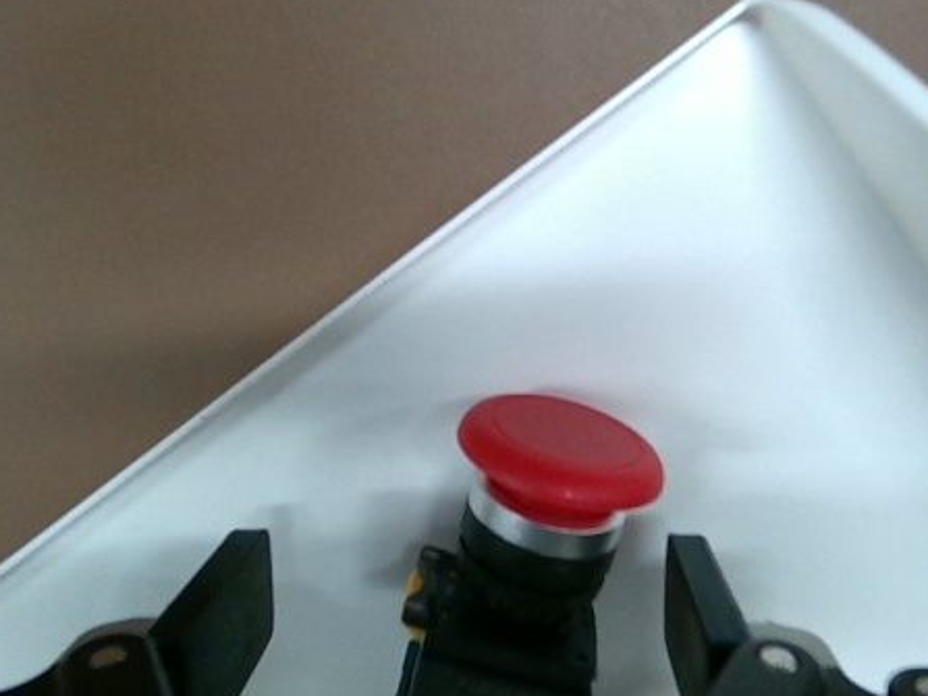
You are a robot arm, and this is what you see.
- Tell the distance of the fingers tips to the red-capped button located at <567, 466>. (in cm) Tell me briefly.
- From the fingertips, the distance to the red-capped button located at <567, 466> comes to 3.9 centimeters.
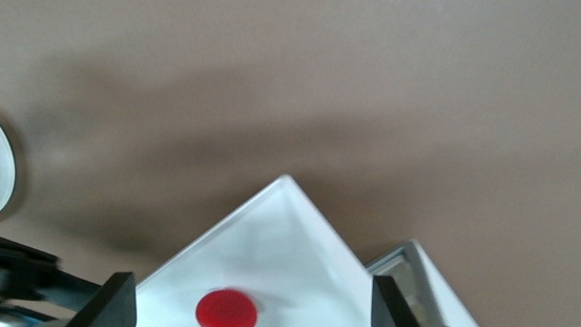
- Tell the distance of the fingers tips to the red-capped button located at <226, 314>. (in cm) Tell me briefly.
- From the fingertips, the distance to the red-capped button located at <226, 314> comes to 10.3 centimeters.
